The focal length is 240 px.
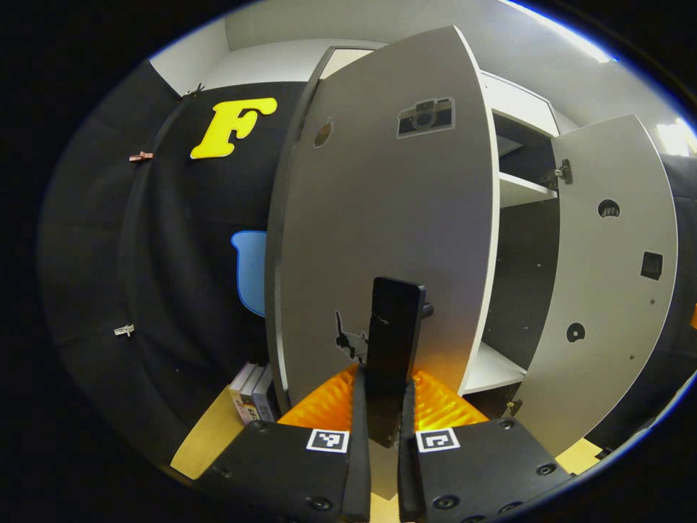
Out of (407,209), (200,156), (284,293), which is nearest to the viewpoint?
(407,209)

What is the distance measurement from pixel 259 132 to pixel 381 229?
0.762 metres

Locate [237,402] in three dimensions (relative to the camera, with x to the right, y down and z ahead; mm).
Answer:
(-289, 385, 424)

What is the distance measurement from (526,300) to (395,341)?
1.612 feet

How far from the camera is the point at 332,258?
0.675 ft

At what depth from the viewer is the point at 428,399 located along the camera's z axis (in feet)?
0.286

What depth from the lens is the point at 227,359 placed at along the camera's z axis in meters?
0.720

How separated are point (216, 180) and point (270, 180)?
19.7cm

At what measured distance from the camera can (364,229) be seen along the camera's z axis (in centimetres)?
17.4

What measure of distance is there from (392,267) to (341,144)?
5.84 inches

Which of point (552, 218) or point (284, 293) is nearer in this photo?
point (284, 293)

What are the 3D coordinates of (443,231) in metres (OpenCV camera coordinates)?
(0.054, -0.020, 0.123)

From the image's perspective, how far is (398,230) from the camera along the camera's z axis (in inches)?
5.84

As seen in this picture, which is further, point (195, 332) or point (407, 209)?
point (195, 332)

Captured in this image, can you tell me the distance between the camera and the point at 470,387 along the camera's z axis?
347mm

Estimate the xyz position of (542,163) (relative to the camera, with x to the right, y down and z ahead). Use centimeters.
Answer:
(42.0, -25.8, 33.6)

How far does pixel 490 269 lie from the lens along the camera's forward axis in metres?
0.103

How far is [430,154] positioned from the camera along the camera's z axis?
12.8 centimetres

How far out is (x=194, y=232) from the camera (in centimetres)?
65.5

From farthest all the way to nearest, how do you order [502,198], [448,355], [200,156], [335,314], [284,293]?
[200,156] > [502,198] > [284,293] > [335,314] > [448,355]

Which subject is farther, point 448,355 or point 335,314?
point 335,314

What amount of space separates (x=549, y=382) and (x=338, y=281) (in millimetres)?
451

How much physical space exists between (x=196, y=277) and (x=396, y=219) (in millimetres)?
770
